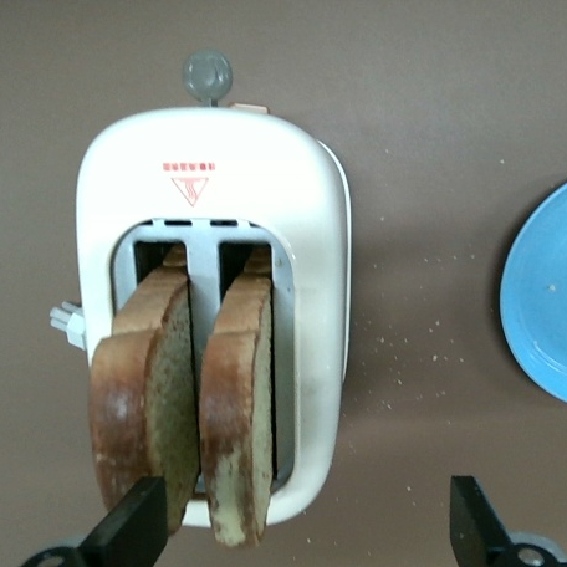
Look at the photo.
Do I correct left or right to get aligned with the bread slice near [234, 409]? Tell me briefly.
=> Pretty sure it's left.
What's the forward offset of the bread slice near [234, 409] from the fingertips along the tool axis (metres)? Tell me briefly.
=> About 0.007 metres along the axis.
